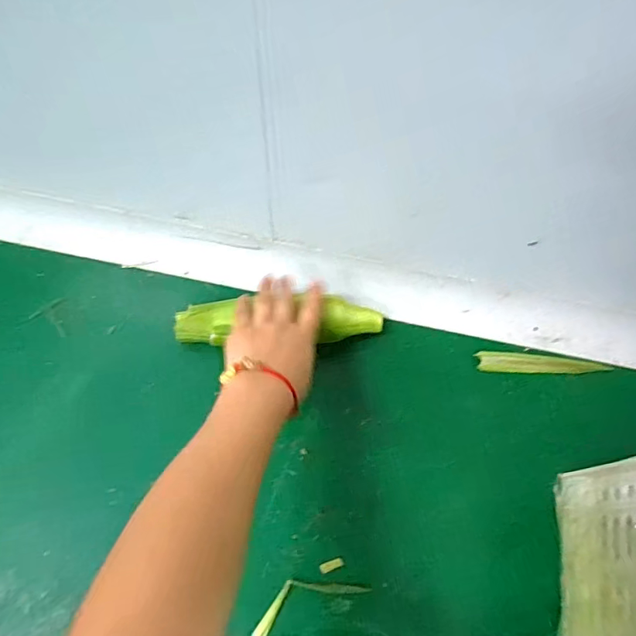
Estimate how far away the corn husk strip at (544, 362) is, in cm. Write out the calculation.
Opposite edges: (477, 361), (612, 368)
Real size ≈ 15.6 cm
Size in pixels = sqrt((612 - 477)^2 + (368 - 361)^2) = 135 px
Focal length ≈ 470 px
Distance from the camera = focal length * real size / size in pixels = 470 * 15.6 / 135 = 54.3 cm
